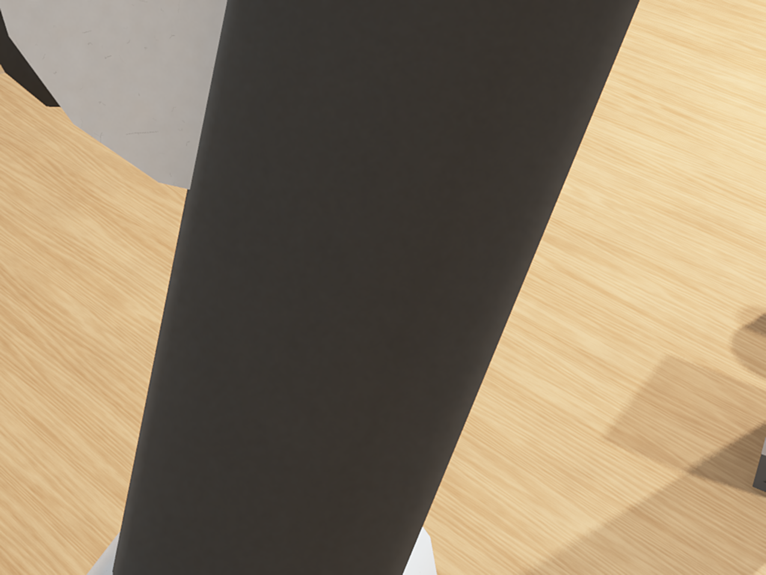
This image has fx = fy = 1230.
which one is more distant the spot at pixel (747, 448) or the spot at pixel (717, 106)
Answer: the spot at pixel (717, 106)
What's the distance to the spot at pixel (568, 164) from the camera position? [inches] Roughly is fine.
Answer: 10 in
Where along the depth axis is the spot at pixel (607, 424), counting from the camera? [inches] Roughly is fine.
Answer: 28 in
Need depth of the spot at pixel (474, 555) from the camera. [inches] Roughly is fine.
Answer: 25 in
